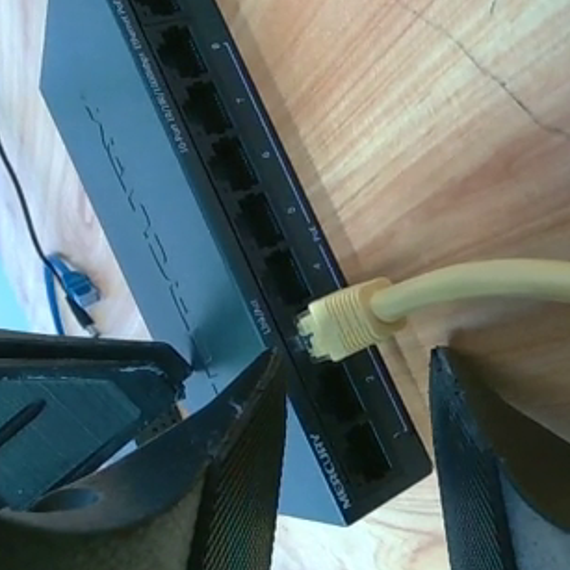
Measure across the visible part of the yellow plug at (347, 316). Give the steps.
Actual size ≈ 1.3 cm
Endpoints: (337, 292), (362, 350)
Size in pixels = √((362 - 337)² + (350 - 292)²) = 63 px
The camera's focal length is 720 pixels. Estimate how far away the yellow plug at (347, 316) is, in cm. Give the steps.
Distance = focal length × actual size / size in pixels = 720 × 1.3 / 63 = 14.9 cm
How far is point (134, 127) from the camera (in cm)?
17.7
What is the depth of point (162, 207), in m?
0.183
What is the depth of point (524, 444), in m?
0.094
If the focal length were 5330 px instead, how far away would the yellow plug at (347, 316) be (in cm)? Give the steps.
Distance = focal length × actual size / size in pixels = 5330 × 1.3 / 63 = 110.0 cm
